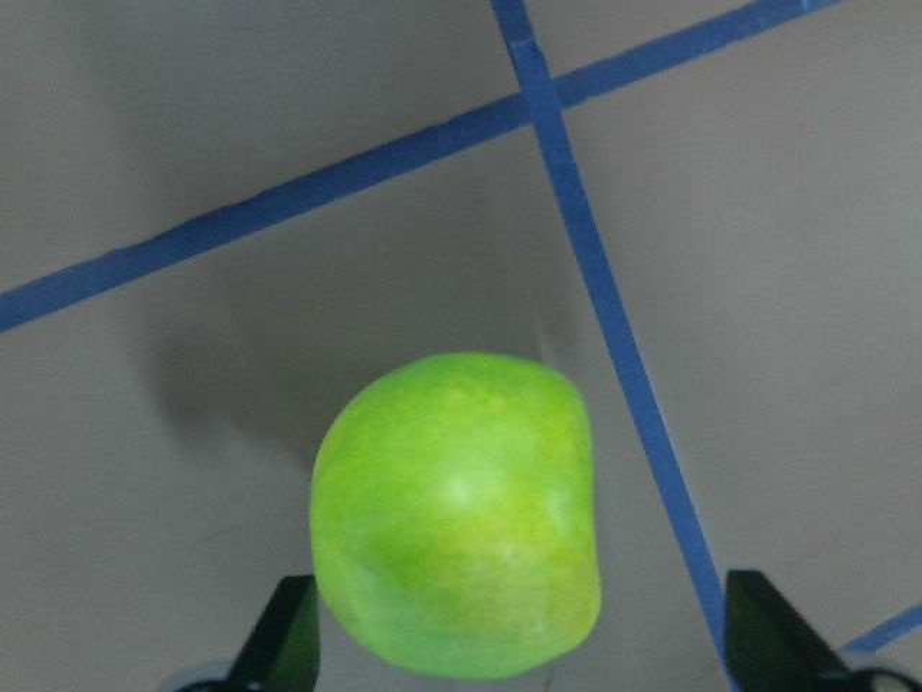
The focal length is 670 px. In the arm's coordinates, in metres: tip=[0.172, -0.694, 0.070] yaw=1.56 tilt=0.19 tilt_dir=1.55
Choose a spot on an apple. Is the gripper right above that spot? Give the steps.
Apple: pixel (453, 519)
Going straight down, the gripper lands at: (516, 588)
Offset right in the picture ≈ -0.016 m
Offset up in the picture ≈ 0.022 m
Picture right, in the arm's axes = (cos(yaw), sin(yaw)) = (cos(1.56), sin(1.56)) = (0.011, 1.000)
Picture up, in the arm's axes = (-sin(yaw), cos(yaw)) = (-1.000, 0.011)
Move = offset right × picture right + offset up × picture up = -0.016 × (0.011, 1.000) + 0.022 × (-1.000, 0.011) = (-0.022, -0.016) m
Target = tip + move = (0.172, -0.694) + (-0.022, -0.016) = (0.150, -0.710) m
Distance to move = √((-0.022)² + (-0.016)²) = 0.027 m
Lined up (within 0.02 m)? 0.027 ≥ 0.02, so no
